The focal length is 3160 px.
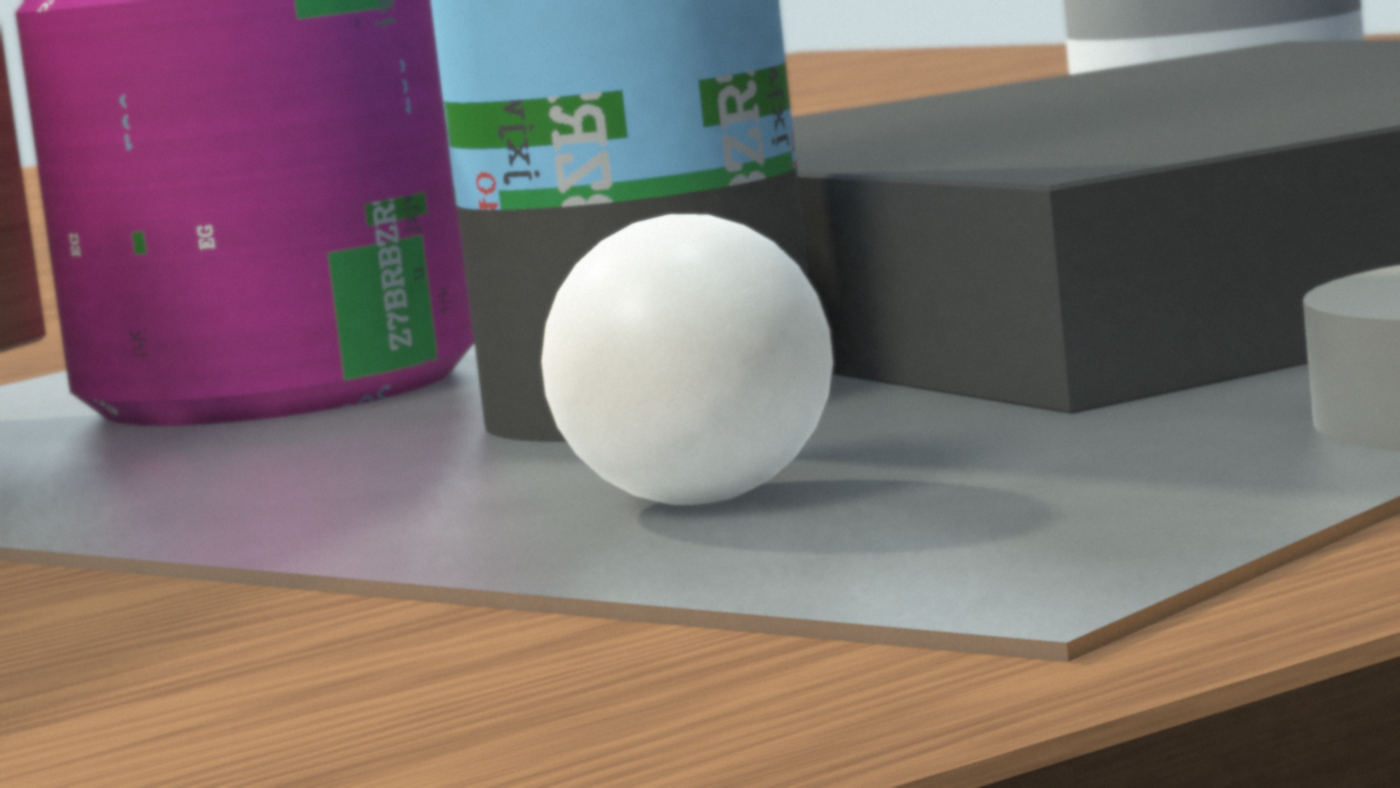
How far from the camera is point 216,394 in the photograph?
59.2cm

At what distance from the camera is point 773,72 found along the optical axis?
0.54m

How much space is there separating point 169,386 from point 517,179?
0.10 metres

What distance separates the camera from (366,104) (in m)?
0.59

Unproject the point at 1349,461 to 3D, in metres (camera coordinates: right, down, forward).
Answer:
(0.092, 0.010, 0.448)

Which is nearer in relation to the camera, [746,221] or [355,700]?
[355,700]

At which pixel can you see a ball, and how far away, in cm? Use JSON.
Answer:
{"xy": [687, 359], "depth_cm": 44.6}

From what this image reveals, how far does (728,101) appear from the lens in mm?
530

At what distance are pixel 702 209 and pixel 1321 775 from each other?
20.2 centimetres

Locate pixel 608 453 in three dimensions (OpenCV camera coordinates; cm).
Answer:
(-1.3, 0.9, 45.6)

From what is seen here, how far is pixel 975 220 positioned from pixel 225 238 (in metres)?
0.15

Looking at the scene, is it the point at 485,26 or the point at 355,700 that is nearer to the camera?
the point at 355,700

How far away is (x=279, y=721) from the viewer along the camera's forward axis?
14.89 inches

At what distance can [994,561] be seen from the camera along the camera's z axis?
1.345 ft

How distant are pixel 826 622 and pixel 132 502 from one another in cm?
17.6

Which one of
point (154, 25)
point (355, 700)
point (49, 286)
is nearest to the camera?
point (355, 700)

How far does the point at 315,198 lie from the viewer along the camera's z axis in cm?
58.9

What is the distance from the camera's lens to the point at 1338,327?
1.501ft
